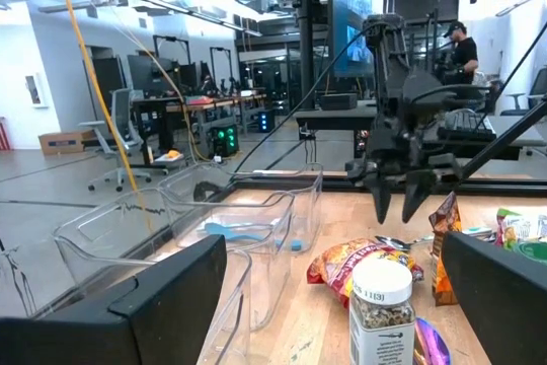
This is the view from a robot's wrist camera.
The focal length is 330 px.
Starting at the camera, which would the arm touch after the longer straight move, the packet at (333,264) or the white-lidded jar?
the packet
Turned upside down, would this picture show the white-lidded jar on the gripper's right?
no
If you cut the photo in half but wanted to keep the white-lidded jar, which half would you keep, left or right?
right
